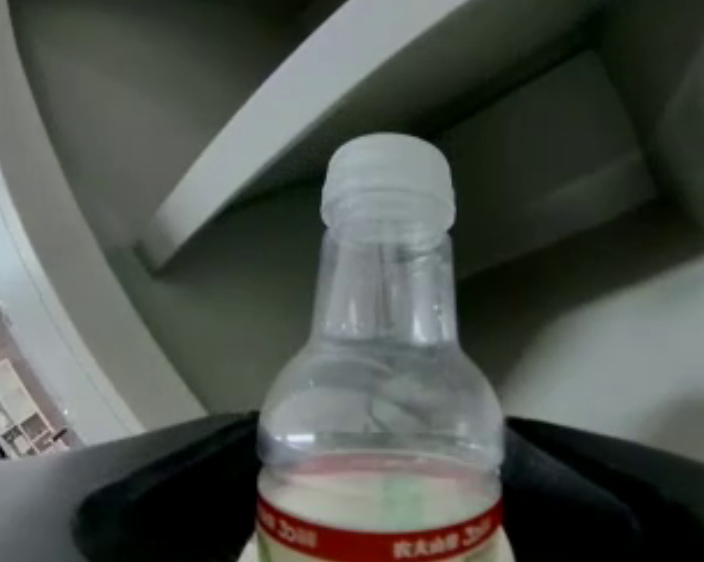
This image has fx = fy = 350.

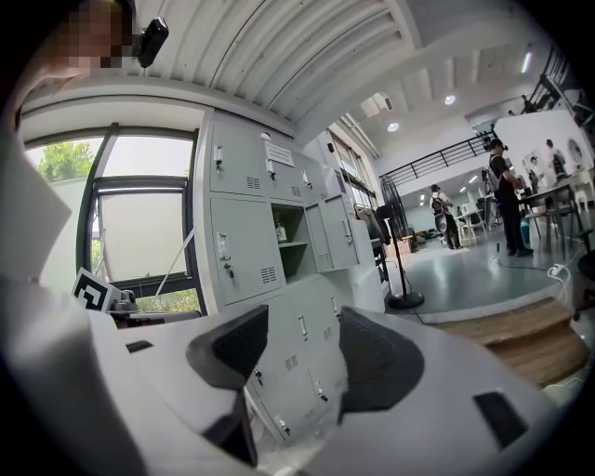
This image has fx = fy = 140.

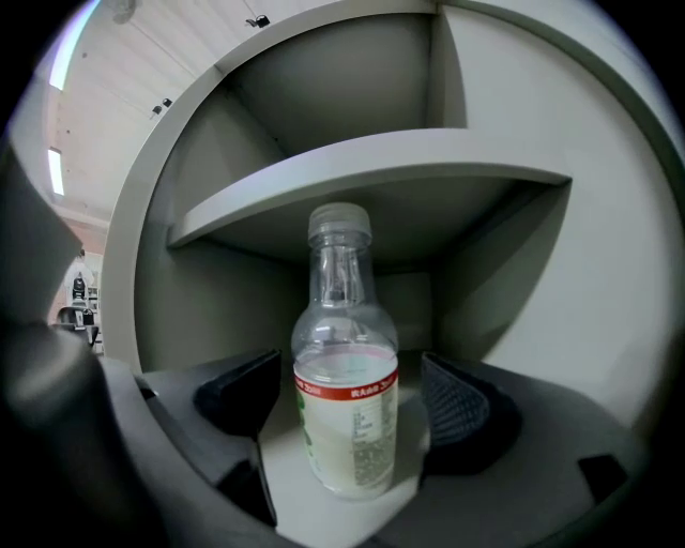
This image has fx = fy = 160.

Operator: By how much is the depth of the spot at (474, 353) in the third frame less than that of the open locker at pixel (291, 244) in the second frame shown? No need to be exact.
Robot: 650 mm
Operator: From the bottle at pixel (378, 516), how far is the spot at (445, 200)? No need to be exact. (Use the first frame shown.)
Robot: roughly 75 mm
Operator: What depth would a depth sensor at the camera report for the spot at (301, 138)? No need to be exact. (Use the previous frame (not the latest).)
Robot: roughly 1763 mm
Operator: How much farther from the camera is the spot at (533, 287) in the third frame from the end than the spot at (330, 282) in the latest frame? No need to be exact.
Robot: 272 mm
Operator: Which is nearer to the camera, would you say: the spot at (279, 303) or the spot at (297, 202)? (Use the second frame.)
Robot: the spot at (279, 303)
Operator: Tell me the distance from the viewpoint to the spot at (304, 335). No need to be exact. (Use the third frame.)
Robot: roughly 75 mm
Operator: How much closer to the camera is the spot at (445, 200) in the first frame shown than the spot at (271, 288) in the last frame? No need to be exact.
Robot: 147 mm
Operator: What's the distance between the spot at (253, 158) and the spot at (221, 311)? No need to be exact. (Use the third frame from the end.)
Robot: roughly 101 mm
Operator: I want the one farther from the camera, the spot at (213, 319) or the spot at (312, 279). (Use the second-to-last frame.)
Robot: the spot at (312, 279)
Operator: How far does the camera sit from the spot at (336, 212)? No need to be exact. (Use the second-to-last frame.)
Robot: roughly 782 mm
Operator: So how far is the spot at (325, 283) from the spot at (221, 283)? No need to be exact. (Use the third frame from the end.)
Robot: roughly 124 mm
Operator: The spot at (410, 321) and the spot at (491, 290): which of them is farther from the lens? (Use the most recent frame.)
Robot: the spot at (410, 321)
